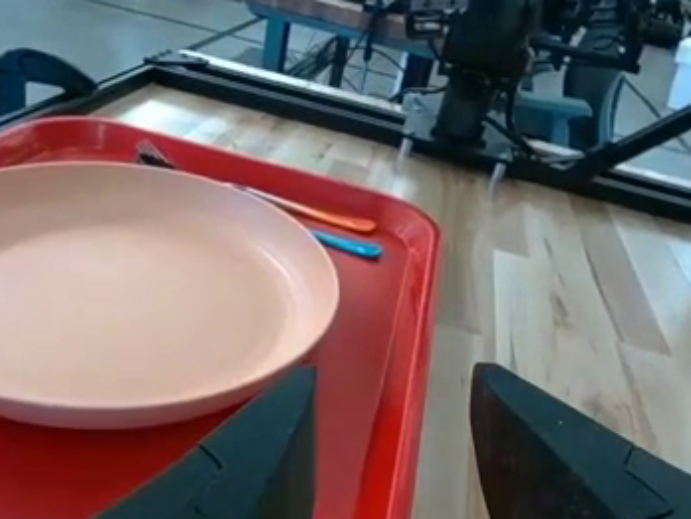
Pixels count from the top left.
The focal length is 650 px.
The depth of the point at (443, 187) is 66.9 centimetres.
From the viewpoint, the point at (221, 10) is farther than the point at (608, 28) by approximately 459.5 centimetres.
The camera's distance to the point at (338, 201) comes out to 55.5 centimetres.
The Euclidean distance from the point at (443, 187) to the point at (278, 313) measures 33.2 centimetres.
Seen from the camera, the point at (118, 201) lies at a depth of 45.4 centimetres.
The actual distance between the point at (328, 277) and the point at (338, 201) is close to 17.8 centimetres.
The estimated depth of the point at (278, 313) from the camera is 38.8 centimetres.
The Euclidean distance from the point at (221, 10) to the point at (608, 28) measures 506.8 centimetres.
